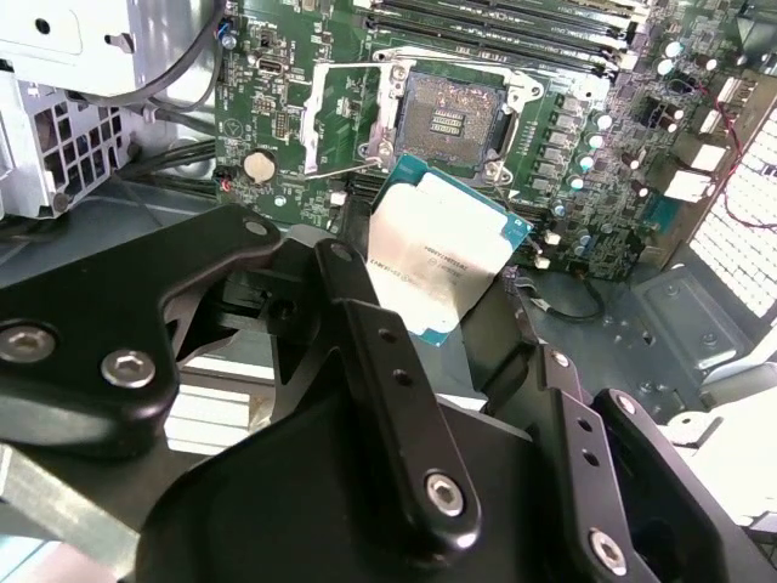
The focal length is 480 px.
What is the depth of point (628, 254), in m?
0.344
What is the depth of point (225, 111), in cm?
29.8
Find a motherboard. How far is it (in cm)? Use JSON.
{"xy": [567, 108], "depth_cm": 28.5}
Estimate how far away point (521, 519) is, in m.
0.073
